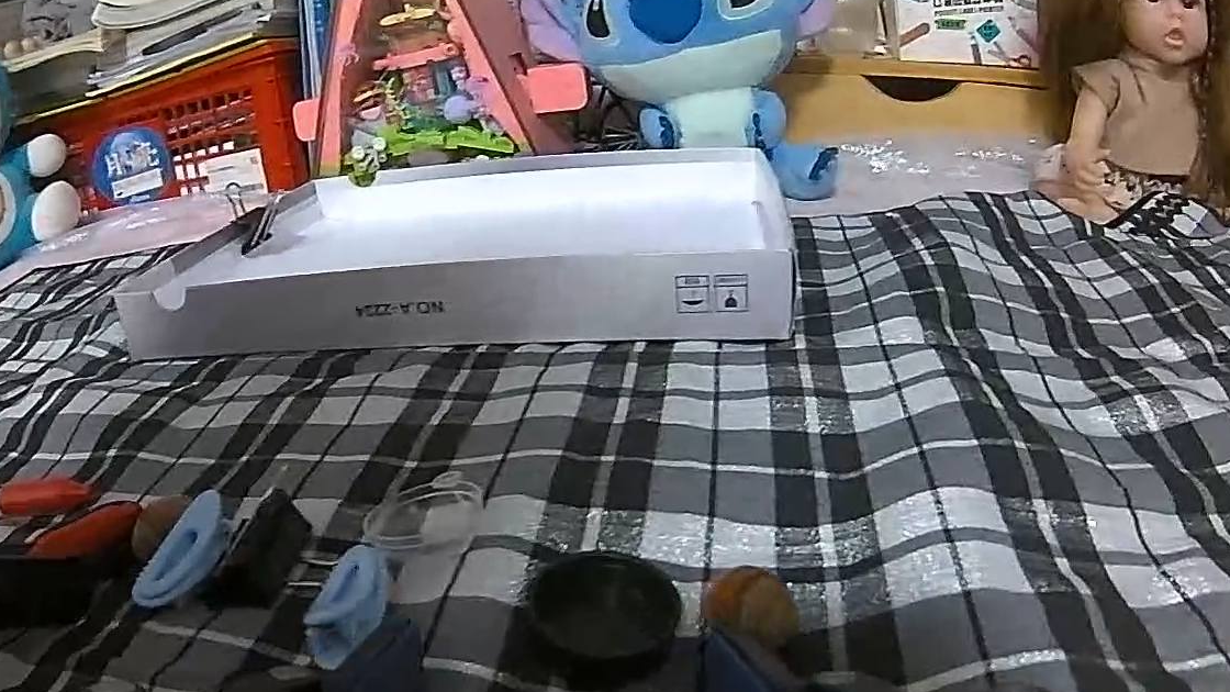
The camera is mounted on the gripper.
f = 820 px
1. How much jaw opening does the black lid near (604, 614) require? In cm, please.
The black lid near (604, 614): about 3.4 cm.
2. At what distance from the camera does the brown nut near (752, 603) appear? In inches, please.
It's about 6.6 in away.
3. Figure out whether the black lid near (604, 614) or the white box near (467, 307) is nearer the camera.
The black lid, I think.
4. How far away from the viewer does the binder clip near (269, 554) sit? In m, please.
It's 0.200 m away.
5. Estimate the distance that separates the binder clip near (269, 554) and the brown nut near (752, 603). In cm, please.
Around 12.0 cm, point to point.
